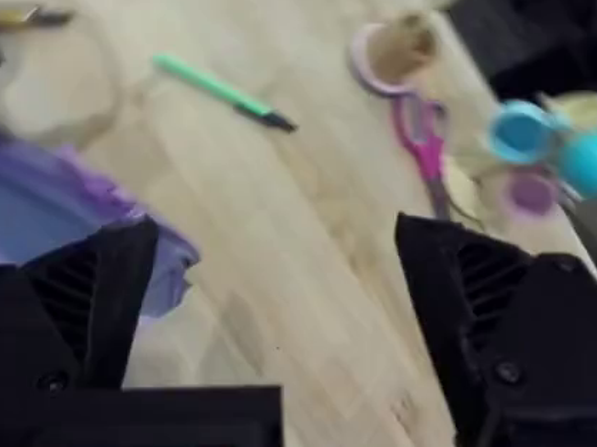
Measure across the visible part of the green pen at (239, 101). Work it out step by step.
True size ≈ 14.6 cm
Opposite edges: (153, 57), (294, 129)
Size in pixels = √((294 - 153)² + (129 - 57)²) = 158 px
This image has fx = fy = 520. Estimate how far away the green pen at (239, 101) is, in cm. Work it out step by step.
Distance = focal length · true size / size in pixels = 520 · 14.6 / 158 = 48.1 cm
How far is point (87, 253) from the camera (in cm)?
15.2
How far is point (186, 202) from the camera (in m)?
0.450
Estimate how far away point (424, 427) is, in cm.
51.5
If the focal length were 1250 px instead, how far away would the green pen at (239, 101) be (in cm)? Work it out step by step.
Distance = focal length · true size / size in pixels = 1250 · 14.6 / 158 = 115.5 cm
